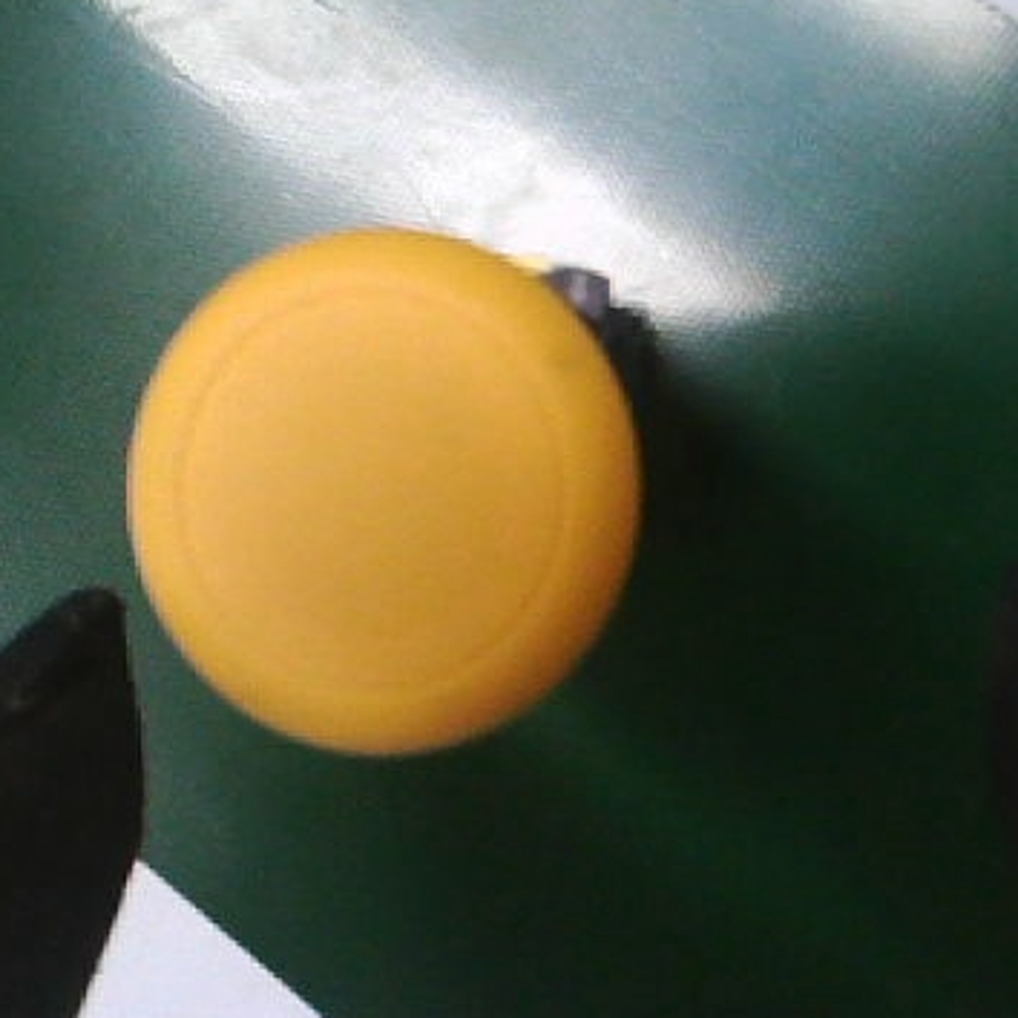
Input: What's the minimum gripper opening that fits around the yellow button? (Unit: m)
Output: 0.040
Input: What's the camera depth reading for the yellow button? (Unit: m)
Output: 0.105
